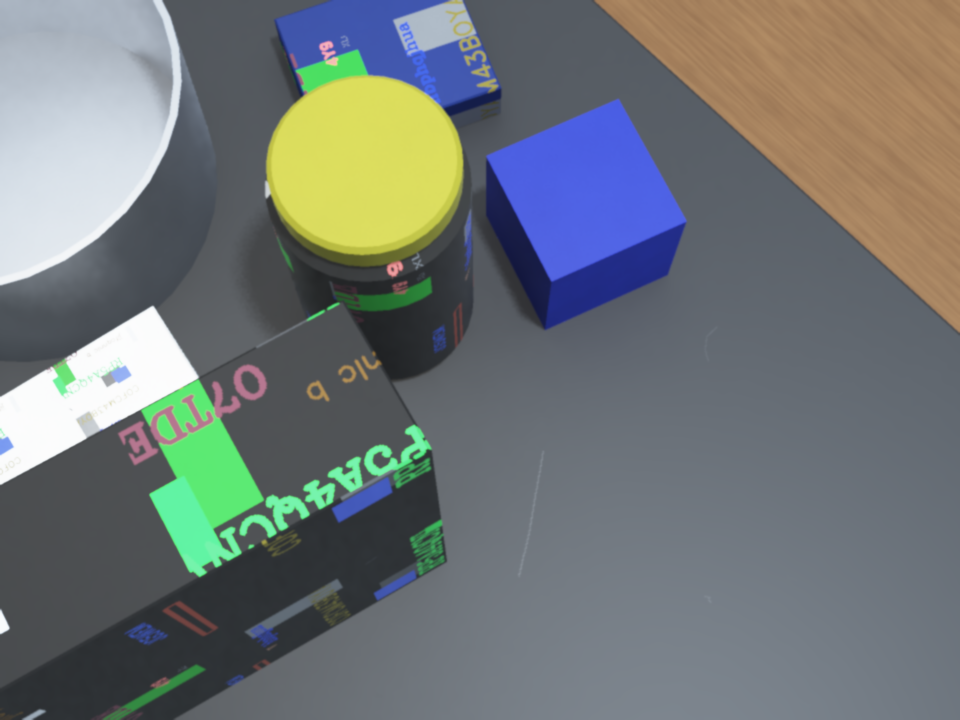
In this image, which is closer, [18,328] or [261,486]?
[261,486]

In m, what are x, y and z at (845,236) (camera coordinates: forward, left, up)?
(0.642, -0.165, 0.056)

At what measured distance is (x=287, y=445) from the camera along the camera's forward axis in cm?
41.0

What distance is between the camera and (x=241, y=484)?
40.6cm

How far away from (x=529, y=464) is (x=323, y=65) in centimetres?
20.2

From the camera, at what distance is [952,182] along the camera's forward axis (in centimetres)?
149.4

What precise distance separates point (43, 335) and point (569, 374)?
8.82 inches

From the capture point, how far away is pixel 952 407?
0.618m

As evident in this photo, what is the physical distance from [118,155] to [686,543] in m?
0.309

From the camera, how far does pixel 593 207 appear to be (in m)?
0.580

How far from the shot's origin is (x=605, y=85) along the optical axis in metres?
0.665

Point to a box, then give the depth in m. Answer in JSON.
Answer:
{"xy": [395, 49], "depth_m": 0.642}

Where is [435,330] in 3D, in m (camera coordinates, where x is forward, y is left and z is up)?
(0.575, 0.018, 0.012)

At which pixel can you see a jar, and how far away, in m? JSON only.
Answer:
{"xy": [377, 215], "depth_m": 0.486}

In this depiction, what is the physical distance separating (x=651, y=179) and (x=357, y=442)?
226 mm

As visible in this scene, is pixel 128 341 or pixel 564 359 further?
pixel 564 359

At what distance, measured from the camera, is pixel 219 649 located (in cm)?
50.1

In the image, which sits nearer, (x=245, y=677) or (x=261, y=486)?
(x=261, y=486)

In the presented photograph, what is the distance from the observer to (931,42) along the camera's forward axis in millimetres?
1543
